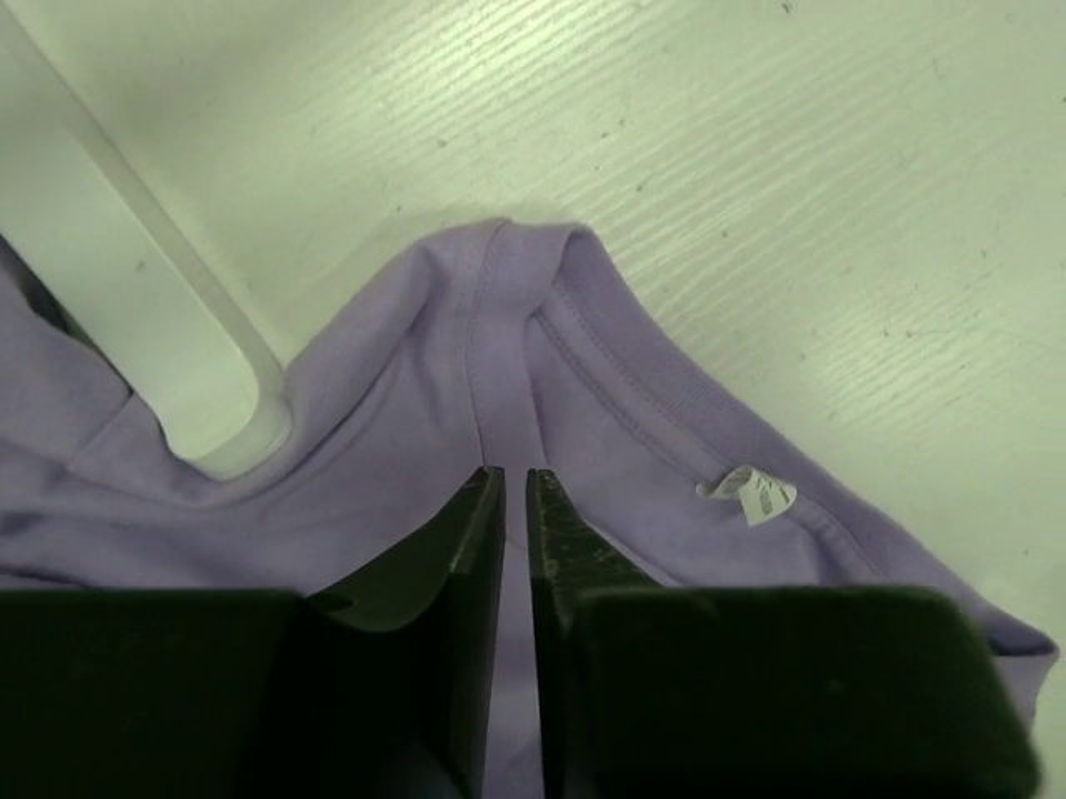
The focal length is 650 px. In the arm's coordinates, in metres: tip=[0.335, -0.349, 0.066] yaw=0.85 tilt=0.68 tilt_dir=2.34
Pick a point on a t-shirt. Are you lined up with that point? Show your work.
T-shirt: pixel (502, 348)
Spot straight below the gripper: (508, 435)
Error right in the picture: about -0.002 m
Error up in the picture: about 0.025 m
Picture right, in the arm's axes = (cos(yaw), sin(yaw)) = (cos(0.85), sin(0.85)) = (0.660, 0.751)
Picture up, in the arm's axes = (-sin(yaw), cos(yaw)) = (-0.751, 0.660)
Move = error right * picture right + error up * picture up = -0.002 * (0.660, 0.751) + 0.025 * (-0.751, 0.660) = (-0.020, 0.015) m
Target = tip + move = (0.335, -0.349) + (-0.020, 0.015) = (0.315, -0.334) m
Length of the move = sqrt((-0.020)^2 + 0.015^2) = 0.025 m
Lined up (within 0.02 m)? 0.025 >= 0.02, so no
